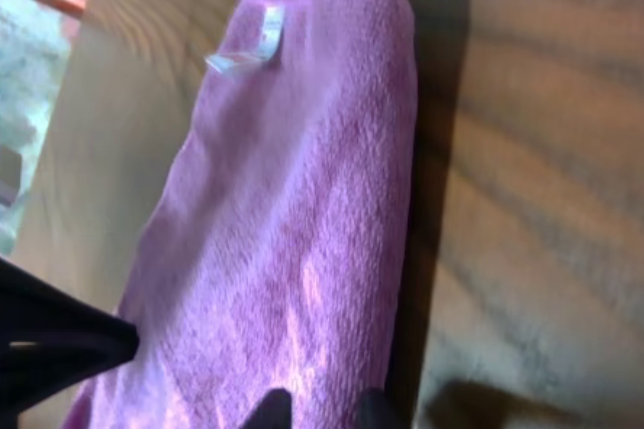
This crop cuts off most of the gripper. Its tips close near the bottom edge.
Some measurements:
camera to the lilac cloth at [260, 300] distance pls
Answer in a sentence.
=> The lilac cloth sits about 13.9 centimetres away.
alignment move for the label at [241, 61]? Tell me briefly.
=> Roughly 3.3 centimetres left and 6.2 centimetres up.
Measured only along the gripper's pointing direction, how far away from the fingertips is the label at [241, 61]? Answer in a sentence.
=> That'd be 12.7 centimetres.
